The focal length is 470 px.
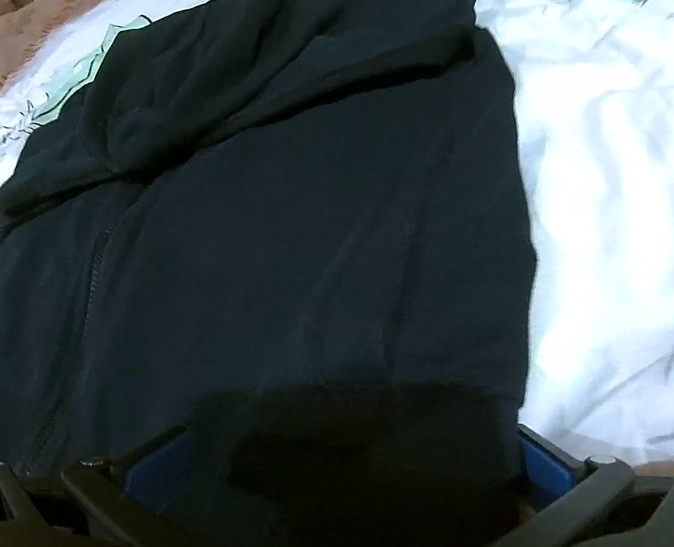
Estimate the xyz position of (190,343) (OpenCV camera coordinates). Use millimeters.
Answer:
(-60, 27, 182)

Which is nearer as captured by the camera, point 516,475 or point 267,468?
point 516,475

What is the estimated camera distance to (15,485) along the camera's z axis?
6.6cm

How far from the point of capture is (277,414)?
151 millimetres

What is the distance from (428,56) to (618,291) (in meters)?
0.146

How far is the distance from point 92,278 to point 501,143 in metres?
0.211

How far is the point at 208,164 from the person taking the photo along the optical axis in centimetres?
24.4

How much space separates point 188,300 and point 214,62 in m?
0.158

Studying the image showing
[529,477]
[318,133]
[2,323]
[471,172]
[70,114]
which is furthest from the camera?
[70,114]

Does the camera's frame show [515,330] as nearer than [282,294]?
Yes

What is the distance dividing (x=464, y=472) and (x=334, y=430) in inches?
1.73

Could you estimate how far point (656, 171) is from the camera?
145 millimetres

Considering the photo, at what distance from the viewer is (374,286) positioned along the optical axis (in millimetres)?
163

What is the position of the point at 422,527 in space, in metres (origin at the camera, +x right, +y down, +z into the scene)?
(0.022, 0.067, 0.109)

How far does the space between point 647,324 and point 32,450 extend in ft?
0.882

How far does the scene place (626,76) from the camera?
0.580 feet

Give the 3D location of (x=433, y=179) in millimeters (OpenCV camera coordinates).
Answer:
(37, -37, 178)

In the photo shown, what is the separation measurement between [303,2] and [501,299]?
266 millimetres

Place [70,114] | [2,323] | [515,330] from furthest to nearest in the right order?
[70,114]
[2,323]
[515,330]

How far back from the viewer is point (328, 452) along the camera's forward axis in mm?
138

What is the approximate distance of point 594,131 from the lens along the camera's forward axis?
0.168 meters

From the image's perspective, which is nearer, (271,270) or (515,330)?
(515,330)

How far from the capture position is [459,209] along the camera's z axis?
6.55 inches
